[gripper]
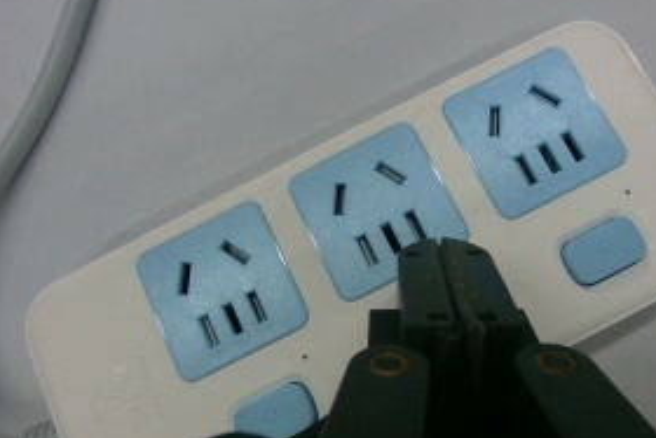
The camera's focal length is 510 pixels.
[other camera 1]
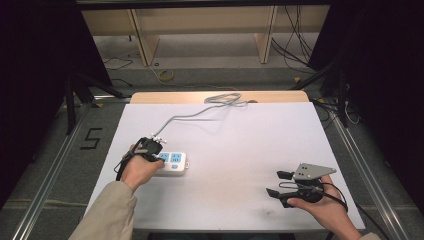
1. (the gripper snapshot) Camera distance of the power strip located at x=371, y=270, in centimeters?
12.0 cm
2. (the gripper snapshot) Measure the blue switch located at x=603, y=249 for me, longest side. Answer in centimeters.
1.8 cm
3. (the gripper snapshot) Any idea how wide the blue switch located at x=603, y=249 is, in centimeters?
1.2 cm
